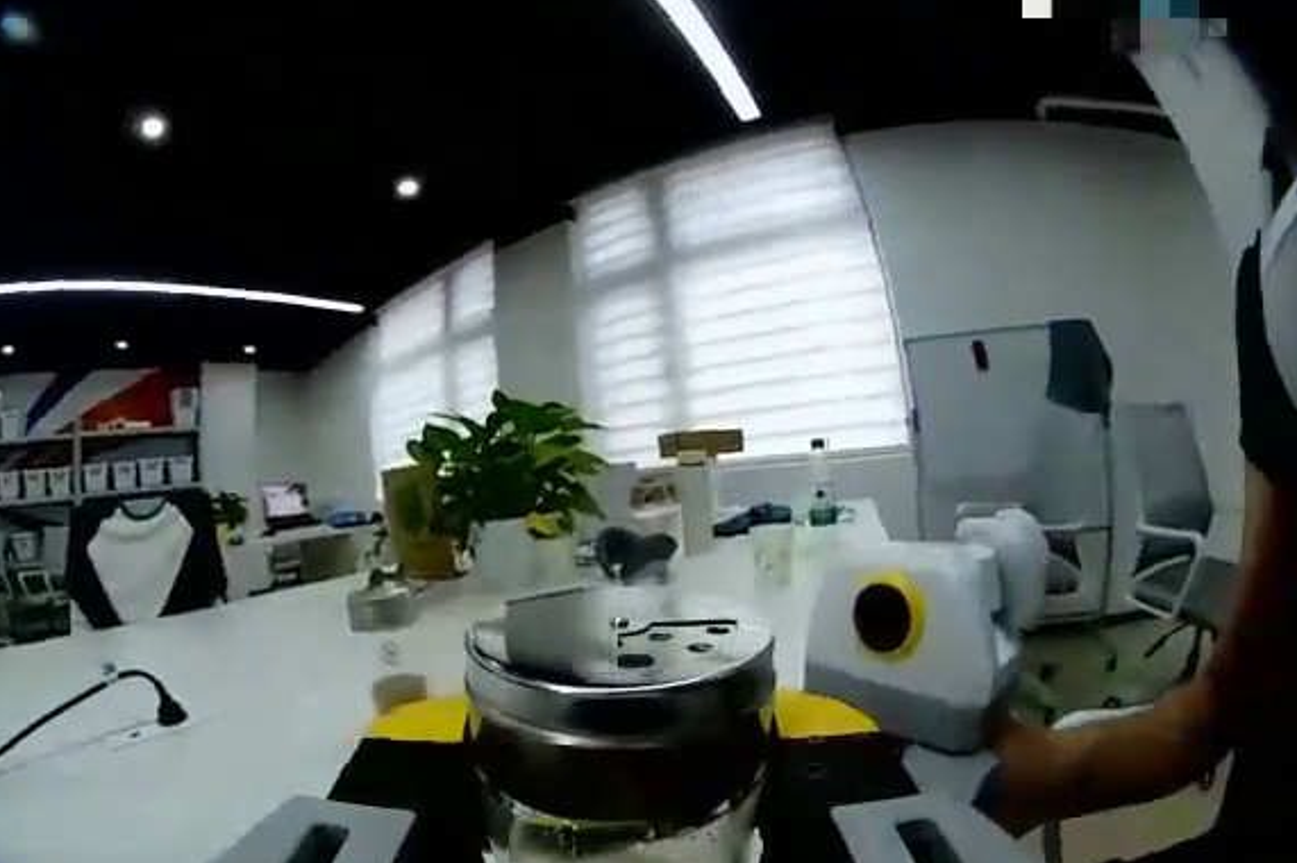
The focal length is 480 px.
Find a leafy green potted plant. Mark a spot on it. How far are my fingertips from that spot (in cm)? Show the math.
Where the fingertips would meet: pixel (614, 669), depth ~ 12.4 cm
Leafy green potted plant: pixel (500, 473), depth ~ 82.6 cm
Ahead = object depth - fingertip depth = 82.6 - 12.4 = 70.2 cm
Right of the fingertips ~ -21.5 cm
Down from the fingertips ~ -7.2 cm
Total distance = sqrt(ahead**2 + right**2 + down**2) = sqrt(70.2**2 + (-21.5)**2 + (-7.2)**2) = 73.8 cm
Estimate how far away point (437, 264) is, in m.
3.234
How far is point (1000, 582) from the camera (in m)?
0.111
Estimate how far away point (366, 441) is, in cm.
388.2
